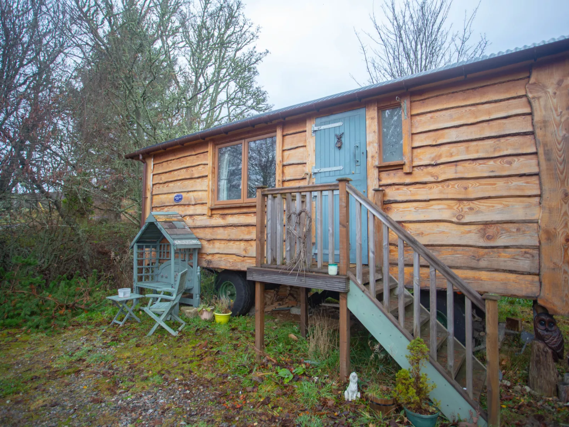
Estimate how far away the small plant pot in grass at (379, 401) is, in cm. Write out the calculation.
Edge pixels: (363, 396), (393, 396)
True size: about 26.3 cm
Size in the image = 393 - 363 = 30 px
Focal length: about 310 px
Depth = focal length * true size / size in the image = 310 * 26.3 / 30 = 271.8 cm
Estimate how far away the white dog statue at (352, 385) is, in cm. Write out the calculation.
Edge pixels: (351, 372), (355, 399)
True size: about 26.0 cm
Size in the image = sqrt((355 - 351)^2 + (399 - 372)^2) = 27 px
Depth = focal length * true size / size in the image = 310 * 26.0 / 27 = 298.5 cm
